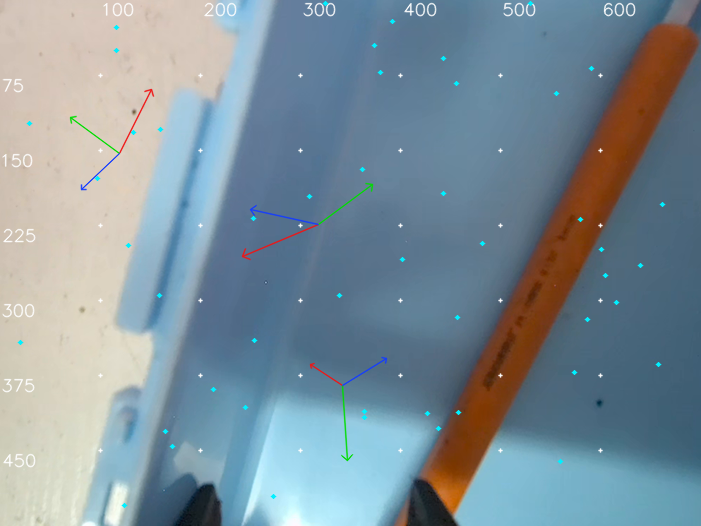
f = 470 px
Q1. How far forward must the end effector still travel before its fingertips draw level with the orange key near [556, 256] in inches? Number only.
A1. 1.5

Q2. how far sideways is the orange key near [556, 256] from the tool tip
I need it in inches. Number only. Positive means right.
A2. +2.5

